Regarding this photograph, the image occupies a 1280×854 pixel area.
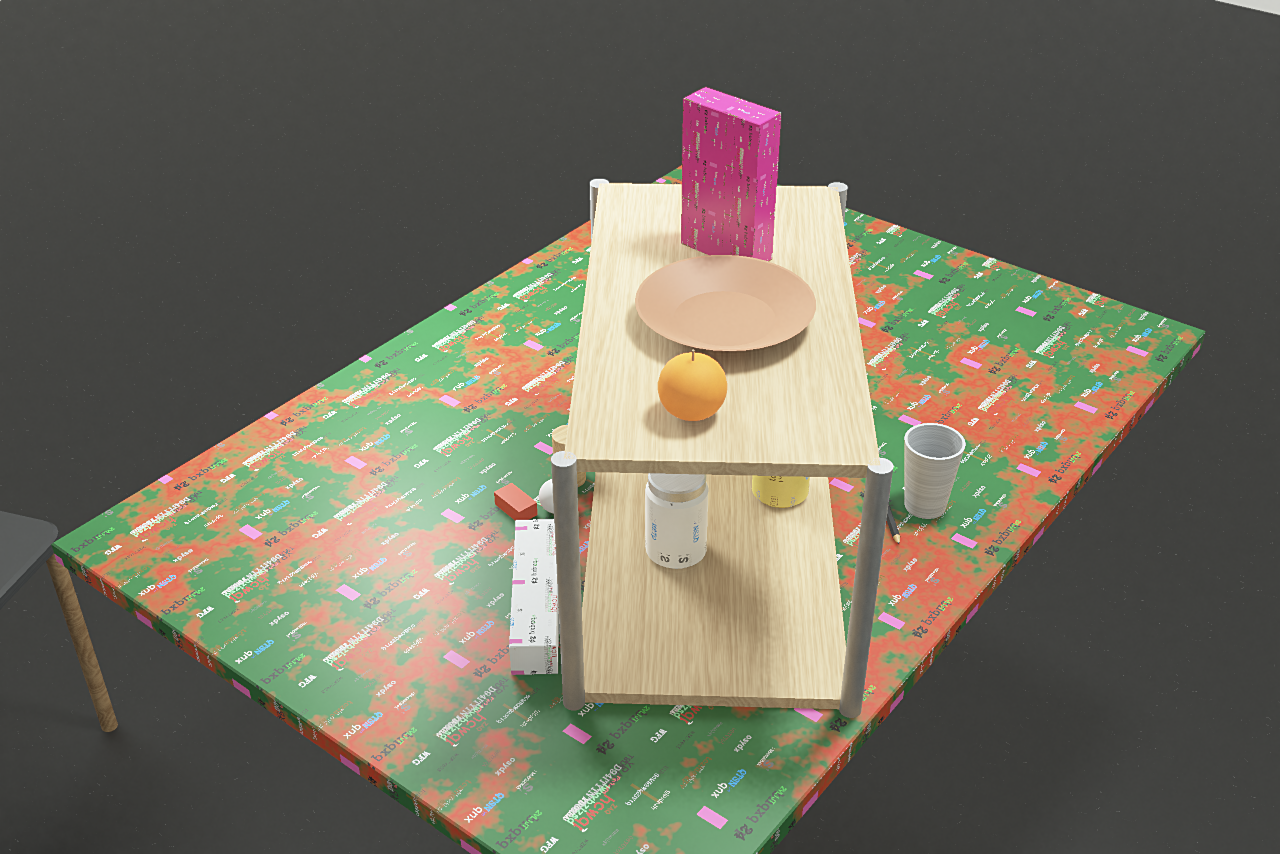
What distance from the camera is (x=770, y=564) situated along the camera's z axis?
5.146 ft

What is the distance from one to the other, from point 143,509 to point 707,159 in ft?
2.508

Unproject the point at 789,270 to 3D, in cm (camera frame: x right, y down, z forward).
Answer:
(15.0, -15.7, 145.1)

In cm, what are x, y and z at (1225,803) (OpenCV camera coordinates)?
(99.4, 63.9, 246.1)

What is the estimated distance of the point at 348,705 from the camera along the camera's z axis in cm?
142.6

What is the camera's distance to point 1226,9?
5.377 metres

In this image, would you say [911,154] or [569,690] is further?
[911,154]

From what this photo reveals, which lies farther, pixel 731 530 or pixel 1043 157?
pixel 1043 157

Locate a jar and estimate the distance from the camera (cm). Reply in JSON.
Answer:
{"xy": [676, 519], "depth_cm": 151.3}

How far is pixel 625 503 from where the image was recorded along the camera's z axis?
65.01 inches

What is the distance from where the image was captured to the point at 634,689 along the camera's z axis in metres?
1.423

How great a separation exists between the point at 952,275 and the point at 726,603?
2.547 feet

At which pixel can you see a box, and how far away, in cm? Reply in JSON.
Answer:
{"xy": [534, 600], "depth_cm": 148.6}

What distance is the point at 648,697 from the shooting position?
4.662 feet

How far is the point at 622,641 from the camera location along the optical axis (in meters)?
1.476

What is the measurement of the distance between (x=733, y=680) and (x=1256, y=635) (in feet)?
5.707

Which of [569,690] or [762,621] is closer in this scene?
[569,690]

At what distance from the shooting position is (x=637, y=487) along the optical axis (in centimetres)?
167.4

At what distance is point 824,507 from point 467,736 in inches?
19.54
